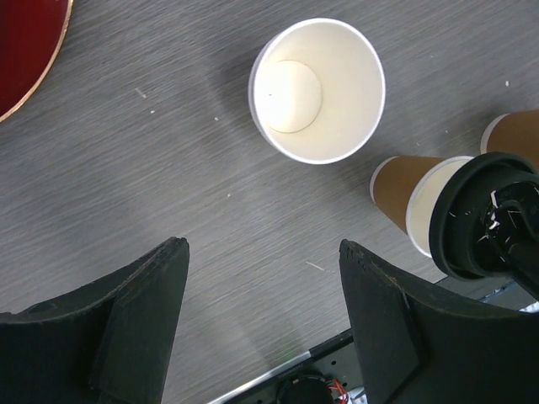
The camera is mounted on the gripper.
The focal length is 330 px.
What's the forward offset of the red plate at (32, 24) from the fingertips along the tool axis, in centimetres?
18.2

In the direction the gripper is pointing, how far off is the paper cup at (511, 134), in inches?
6.8

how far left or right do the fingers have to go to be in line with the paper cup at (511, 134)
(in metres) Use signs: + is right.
0.240

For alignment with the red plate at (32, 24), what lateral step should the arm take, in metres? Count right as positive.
-0.175

